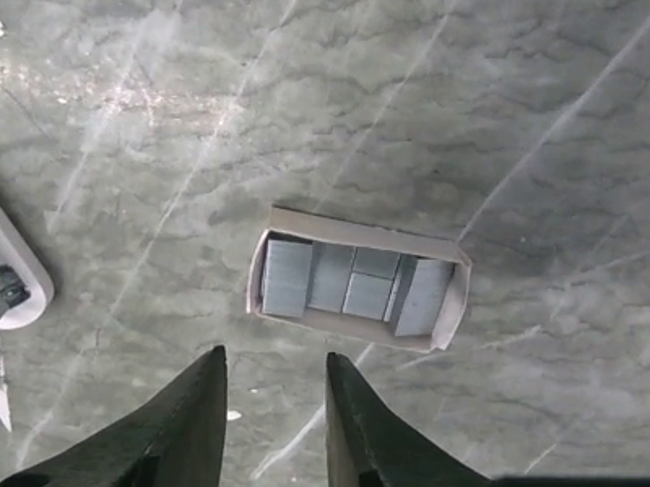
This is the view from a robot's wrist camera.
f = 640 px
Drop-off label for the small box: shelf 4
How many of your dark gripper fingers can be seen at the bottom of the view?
Two gripper fingers are visible.
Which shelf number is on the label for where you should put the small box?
The label says shelf 4.
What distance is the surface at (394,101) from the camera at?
Approximately 170 millimeters.
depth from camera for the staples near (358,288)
Approximately 189 millimeters.
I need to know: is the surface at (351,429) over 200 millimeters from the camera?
No.
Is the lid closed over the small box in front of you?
No, the box is open.
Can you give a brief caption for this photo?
Open box of grey blocks on a marbled surface
